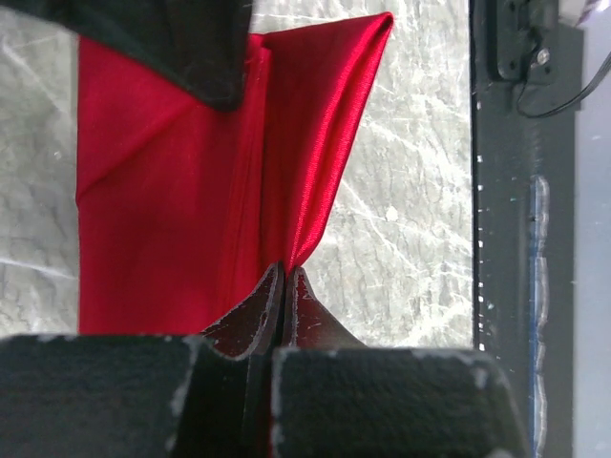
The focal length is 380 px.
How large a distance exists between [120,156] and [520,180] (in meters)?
0.277

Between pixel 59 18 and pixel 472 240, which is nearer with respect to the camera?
pixel 59 18

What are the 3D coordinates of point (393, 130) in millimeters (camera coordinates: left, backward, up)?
(-56, -235, 64)

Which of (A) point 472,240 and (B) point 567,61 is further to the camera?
(B) point 567,61

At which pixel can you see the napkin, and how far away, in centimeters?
(162, 239), 16.8 centimeters

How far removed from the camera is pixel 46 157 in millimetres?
158

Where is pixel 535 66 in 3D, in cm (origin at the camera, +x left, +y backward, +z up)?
(-16.7, -26.7, 11.9)

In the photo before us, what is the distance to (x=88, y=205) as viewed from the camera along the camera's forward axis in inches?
6.37

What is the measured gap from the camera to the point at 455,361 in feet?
0.108

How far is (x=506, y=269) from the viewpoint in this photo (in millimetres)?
287

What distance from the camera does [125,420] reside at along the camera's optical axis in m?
0.030

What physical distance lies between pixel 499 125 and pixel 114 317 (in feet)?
0.912

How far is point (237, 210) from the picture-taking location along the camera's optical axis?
0.169 meters

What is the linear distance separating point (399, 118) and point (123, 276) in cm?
18.2

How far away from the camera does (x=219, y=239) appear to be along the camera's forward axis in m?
0.170

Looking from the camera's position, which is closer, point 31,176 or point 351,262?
point 31,176

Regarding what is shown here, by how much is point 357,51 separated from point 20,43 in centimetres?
13.8

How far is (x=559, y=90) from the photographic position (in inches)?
11.68
